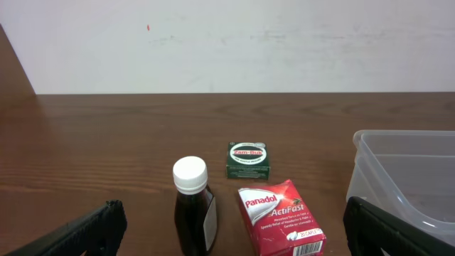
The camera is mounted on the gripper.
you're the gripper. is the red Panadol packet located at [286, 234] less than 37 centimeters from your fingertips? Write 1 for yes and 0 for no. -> 1
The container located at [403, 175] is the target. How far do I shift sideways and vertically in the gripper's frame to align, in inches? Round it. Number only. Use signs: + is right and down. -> (8, 4)
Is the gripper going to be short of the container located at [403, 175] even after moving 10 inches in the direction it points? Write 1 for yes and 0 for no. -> 0
